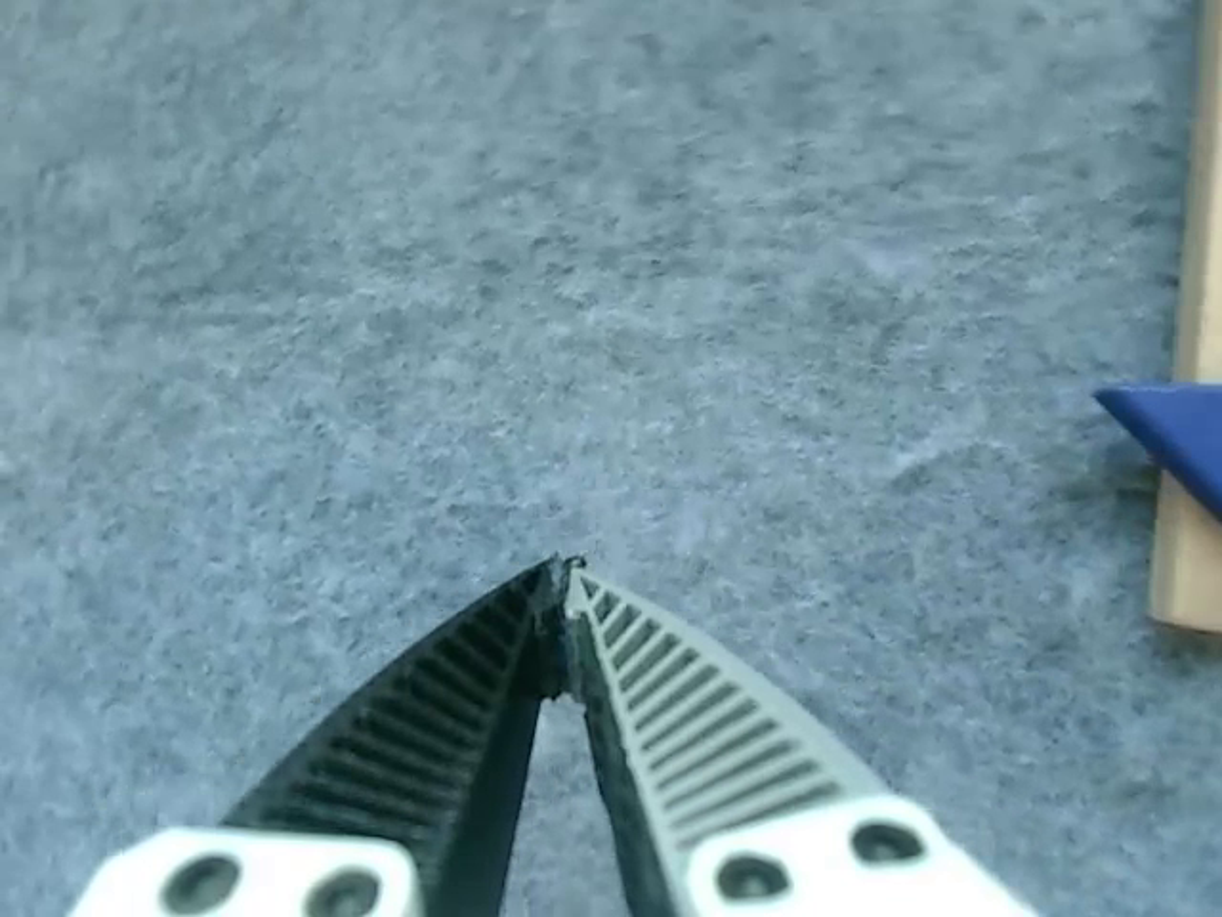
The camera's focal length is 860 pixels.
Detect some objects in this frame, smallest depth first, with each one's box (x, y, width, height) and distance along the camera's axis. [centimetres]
blue triangular block: [1096, 384, 126, 136]; 12.4 cm
wooden board: [1151, 0, 71, 632]; 13.2 cm

